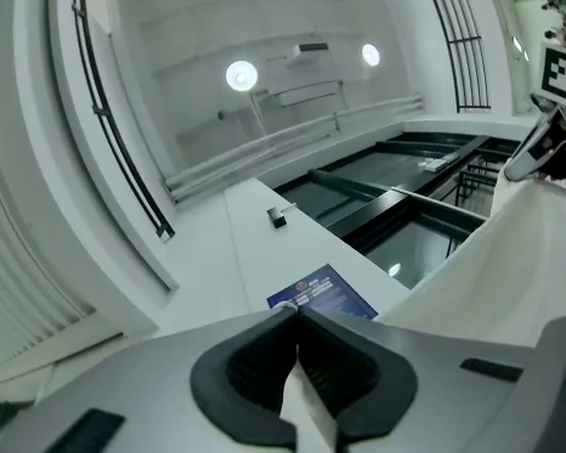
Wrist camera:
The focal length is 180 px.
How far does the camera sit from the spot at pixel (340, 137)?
Roughly 325.1 cm from the viewpoint.
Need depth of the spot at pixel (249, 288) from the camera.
I'd say 82.3 cm.
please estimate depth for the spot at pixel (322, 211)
Roughly 216.0 cm from the viewpoint.
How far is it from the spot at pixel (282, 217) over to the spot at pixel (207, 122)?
My estimate is 313.7 cm.
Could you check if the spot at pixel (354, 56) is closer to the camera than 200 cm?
No.
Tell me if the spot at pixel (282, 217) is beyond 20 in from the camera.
Yes.
